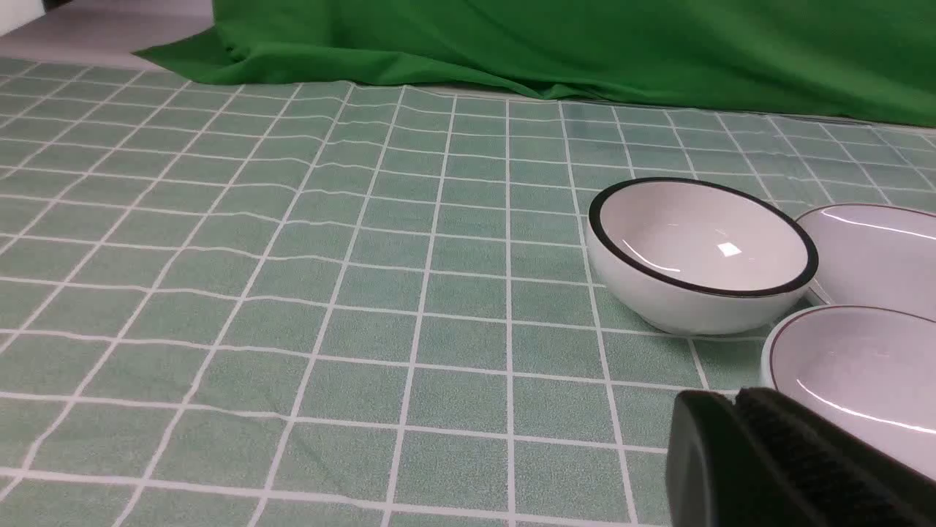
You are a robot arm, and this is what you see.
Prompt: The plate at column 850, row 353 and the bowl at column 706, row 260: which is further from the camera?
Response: bowl

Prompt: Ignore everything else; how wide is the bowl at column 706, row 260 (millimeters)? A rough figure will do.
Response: 108

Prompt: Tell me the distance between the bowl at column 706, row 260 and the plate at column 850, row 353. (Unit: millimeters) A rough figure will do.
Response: 87

